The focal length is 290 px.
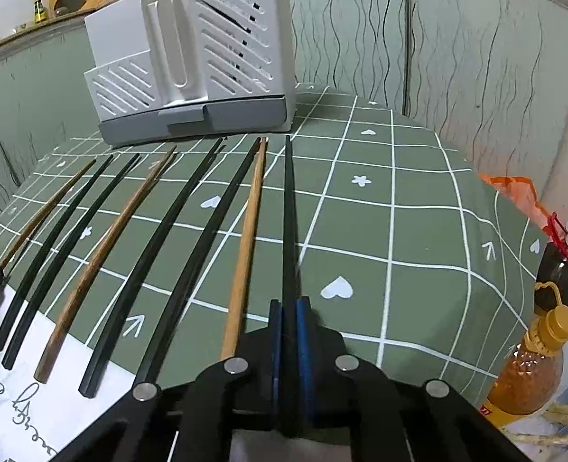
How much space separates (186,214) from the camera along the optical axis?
0.640ft

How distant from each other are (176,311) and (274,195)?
10.4 centimetres

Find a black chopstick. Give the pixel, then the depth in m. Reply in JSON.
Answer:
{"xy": [289, 216], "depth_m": 0.185}

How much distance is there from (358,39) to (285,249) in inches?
22.59

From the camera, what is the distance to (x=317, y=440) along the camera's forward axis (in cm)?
8.9

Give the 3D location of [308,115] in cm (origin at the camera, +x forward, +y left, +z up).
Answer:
(32.3, -2.9, 13.5)

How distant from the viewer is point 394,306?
0.425 feet

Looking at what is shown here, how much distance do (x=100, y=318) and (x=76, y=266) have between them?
5.8 centimetres

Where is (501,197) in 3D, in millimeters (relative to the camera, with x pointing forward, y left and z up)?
(194, -182, 29)

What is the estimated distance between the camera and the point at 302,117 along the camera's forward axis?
319 mm

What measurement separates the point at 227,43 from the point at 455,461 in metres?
0.305

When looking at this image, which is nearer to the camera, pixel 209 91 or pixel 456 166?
pixel 456 166

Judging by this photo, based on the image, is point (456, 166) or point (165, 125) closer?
point (456, 166)

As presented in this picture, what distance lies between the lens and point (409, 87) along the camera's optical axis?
1.772ft

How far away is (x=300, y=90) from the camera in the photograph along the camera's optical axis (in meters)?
0.399

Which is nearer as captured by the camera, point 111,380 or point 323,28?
point 111,380

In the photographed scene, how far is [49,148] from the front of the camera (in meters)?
0.620

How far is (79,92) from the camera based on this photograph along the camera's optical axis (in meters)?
0.666
